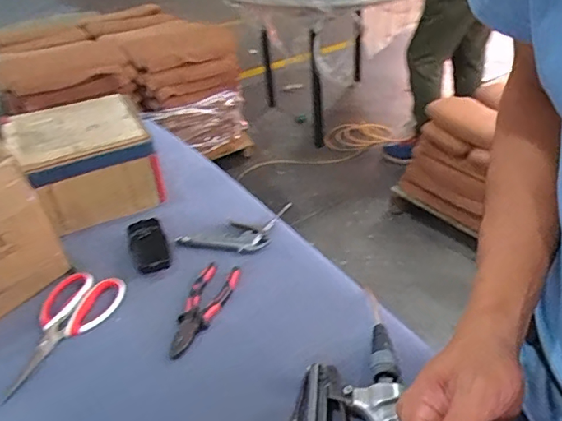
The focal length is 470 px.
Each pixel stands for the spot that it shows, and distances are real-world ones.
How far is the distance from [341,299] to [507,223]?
0.998 feet

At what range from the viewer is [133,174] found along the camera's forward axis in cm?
76.4

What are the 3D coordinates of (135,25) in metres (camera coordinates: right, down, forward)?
(-0.759, -0.967, 2.447)

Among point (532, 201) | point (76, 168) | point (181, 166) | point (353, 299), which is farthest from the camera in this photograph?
point (181, 166)

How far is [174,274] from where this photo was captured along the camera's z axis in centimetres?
67.0

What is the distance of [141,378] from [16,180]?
0.284 metres

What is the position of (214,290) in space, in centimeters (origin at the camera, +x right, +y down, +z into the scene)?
(-8.9, 10.8, 62.8)

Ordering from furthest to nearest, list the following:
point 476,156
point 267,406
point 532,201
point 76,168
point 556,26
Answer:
point 476,156 > point 76,168 > point 267,406 > point 532,201 > point 556,26

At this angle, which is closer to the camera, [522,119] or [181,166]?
[522,119]

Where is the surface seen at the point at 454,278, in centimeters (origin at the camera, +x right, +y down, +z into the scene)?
(60.2, 23.5, 161.3)

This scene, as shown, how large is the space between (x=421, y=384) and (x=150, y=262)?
459 millimetres

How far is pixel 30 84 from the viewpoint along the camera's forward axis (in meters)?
1.694

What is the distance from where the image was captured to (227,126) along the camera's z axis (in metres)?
2.216

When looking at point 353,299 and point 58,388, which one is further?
point 353,299

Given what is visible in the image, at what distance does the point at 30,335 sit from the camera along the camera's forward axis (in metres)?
0.592

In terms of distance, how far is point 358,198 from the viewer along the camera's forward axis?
2.102 m

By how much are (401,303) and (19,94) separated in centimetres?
152.6

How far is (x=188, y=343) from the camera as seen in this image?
565mm

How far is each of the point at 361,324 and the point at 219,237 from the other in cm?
26.1

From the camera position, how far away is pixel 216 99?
2095mm

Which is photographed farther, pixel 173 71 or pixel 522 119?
pixel 173 71

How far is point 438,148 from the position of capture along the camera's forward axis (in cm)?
163.9

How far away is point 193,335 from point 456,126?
4.646 ft
